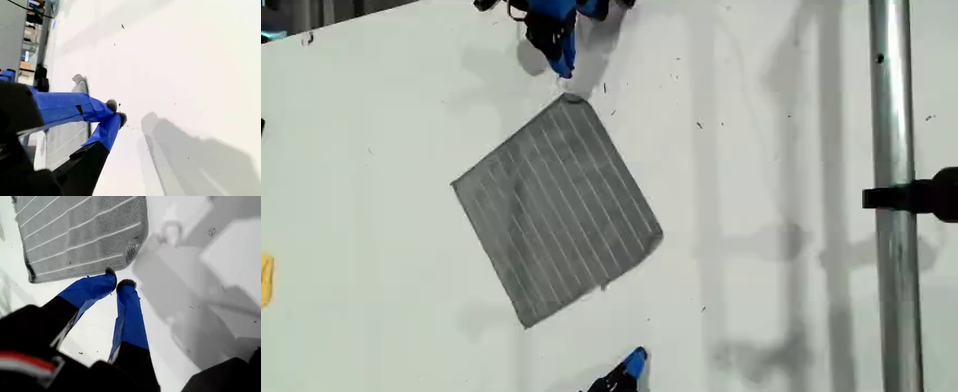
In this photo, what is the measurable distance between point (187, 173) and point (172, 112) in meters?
0.040

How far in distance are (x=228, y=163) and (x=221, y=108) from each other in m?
0.029

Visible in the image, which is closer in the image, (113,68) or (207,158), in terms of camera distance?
(207,158)

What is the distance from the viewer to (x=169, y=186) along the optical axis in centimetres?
12.7

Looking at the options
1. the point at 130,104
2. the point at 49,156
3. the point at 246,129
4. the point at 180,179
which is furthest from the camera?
the point at 49,156

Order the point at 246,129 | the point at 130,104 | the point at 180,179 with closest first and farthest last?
the point at 246,129 < the point at 180,179 < the point at 130,104

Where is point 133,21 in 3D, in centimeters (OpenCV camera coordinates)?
(0.2, -7.7, 18.6)

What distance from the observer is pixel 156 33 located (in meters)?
0.153

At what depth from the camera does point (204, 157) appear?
4.27 inches

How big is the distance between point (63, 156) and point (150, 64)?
0.267 m

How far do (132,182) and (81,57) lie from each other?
0.241 metres

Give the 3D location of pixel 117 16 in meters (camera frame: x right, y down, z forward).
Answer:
(-0.018, -0.096, 0.220)

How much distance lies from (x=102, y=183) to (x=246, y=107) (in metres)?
0.169

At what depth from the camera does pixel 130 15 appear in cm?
19.3

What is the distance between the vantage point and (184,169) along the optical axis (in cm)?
11.9

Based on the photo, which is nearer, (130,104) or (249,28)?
(249,28)

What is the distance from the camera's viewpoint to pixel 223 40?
0.341 ft

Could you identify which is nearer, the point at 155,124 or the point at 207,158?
the point at 207,158

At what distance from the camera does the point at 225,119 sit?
0.328ft

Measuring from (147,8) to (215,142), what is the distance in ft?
0.417

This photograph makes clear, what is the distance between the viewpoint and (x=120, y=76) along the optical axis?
0.198 m

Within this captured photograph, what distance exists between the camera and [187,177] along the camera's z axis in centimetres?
11.6

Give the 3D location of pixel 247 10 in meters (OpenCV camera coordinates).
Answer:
(0.059, -0.044, 0.094)
